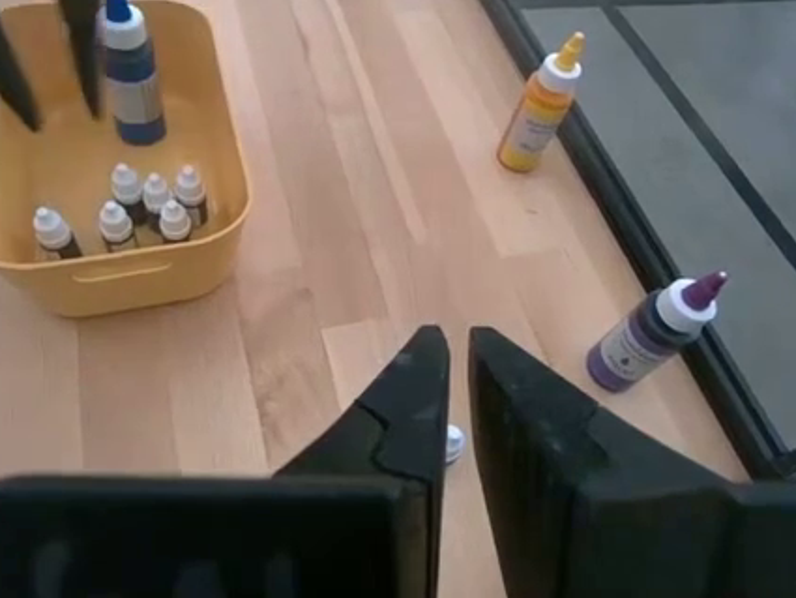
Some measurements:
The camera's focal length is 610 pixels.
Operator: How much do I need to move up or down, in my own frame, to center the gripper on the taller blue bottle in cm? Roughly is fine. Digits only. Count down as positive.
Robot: -4
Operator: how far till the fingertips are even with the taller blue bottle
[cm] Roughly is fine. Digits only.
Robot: 31
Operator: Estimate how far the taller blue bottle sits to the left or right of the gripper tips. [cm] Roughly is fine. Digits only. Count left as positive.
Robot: +17
